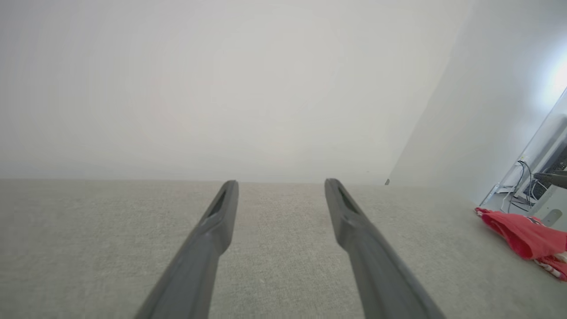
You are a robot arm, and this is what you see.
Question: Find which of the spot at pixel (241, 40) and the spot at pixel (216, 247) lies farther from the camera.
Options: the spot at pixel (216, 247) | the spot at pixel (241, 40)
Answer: the spot at pixel (241, 40)

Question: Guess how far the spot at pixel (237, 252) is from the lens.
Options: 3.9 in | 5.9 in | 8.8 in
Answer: 8.8 in

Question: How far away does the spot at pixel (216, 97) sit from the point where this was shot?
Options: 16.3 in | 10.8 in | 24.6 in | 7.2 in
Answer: 16.3 in

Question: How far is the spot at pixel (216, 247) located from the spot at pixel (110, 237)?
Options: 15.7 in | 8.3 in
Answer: 8.3 in

